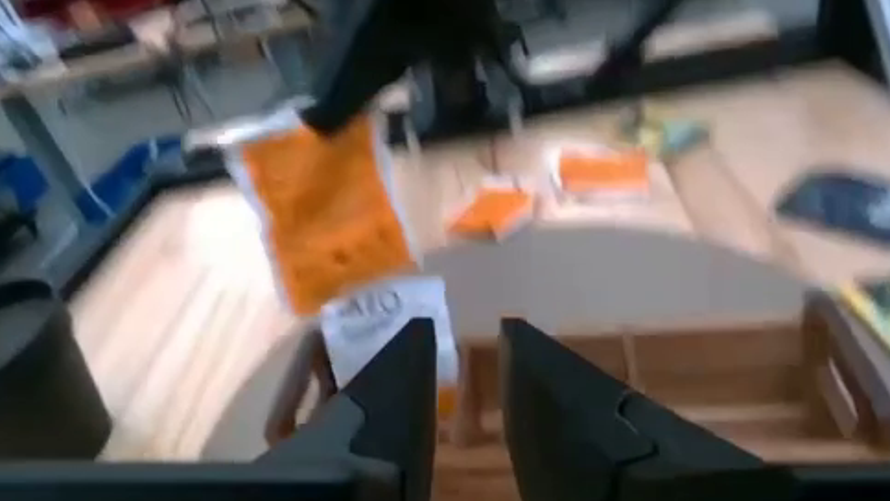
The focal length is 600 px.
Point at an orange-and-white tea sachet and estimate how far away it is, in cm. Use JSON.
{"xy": [312, 177], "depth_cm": 22.7}
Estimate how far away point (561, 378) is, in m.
0.078
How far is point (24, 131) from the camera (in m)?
2.509
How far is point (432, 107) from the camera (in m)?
0.631
